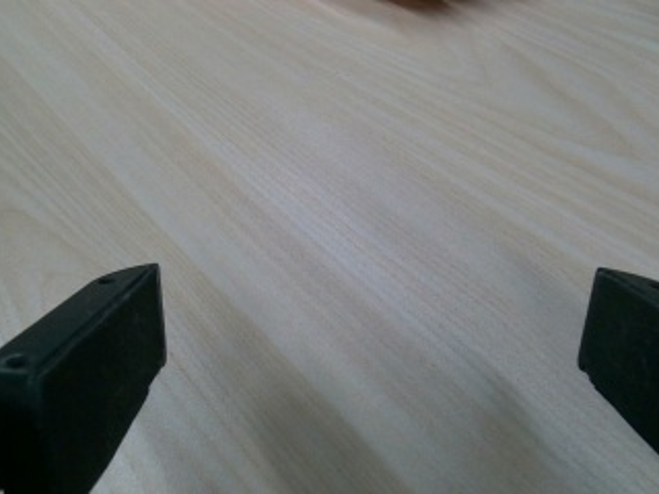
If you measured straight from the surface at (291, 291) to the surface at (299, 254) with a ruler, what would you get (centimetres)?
1.3

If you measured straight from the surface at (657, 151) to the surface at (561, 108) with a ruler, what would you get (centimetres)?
3.5

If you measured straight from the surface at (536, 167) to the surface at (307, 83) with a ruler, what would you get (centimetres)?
9.3

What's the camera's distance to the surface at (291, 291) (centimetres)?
13.6

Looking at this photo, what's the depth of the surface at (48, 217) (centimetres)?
15.5

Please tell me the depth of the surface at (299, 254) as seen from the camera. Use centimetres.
14.2

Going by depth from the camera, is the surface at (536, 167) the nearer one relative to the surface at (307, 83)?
Yes

